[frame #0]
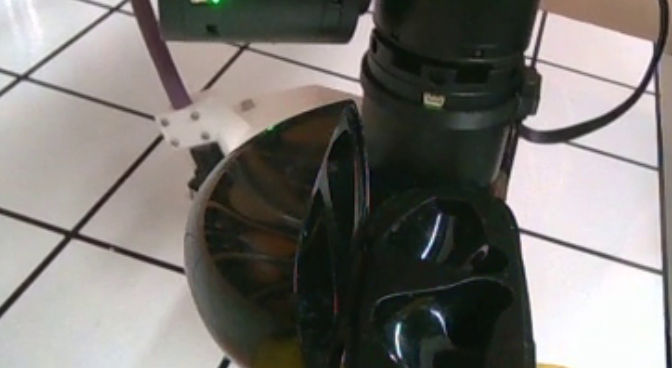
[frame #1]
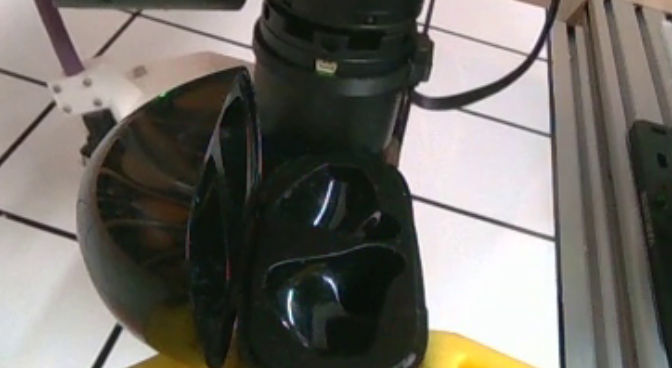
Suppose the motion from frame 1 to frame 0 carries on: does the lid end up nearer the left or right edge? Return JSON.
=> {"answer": "right"}
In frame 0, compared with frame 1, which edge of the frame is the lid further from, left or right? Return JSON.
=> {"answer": "left"}
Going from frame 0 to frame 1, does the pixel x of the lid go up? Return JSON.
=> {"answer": "no"}
